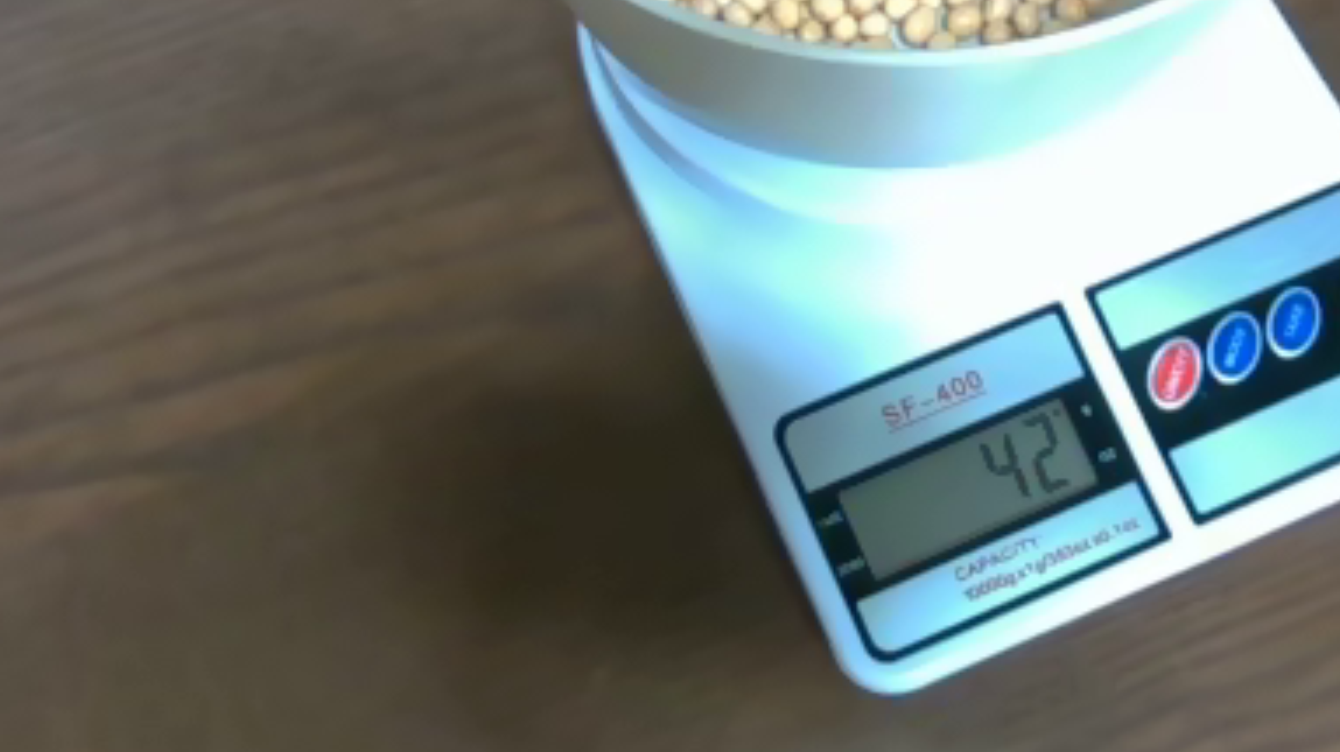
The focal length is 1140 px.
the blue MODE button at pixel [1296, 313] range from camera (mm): 242
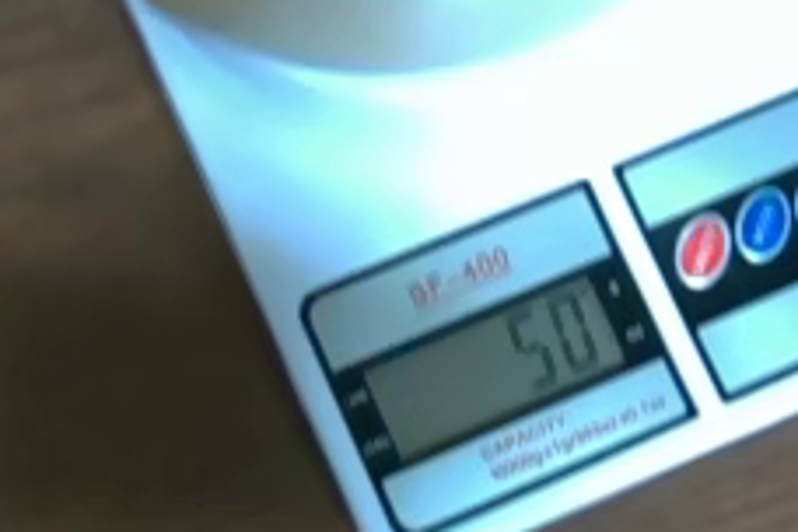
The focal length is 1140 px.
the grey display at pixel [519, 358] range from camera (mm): 234
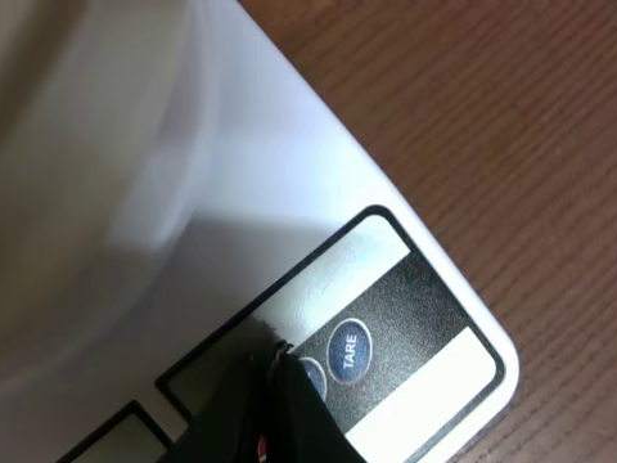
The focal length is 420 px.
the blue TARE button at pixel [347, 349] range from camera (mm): 99
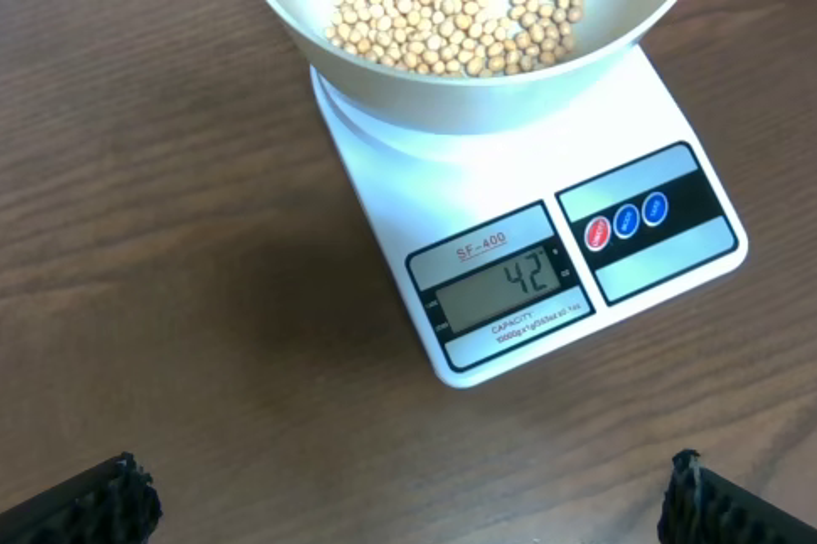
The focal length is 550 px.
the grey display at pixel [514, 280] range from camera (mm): 237
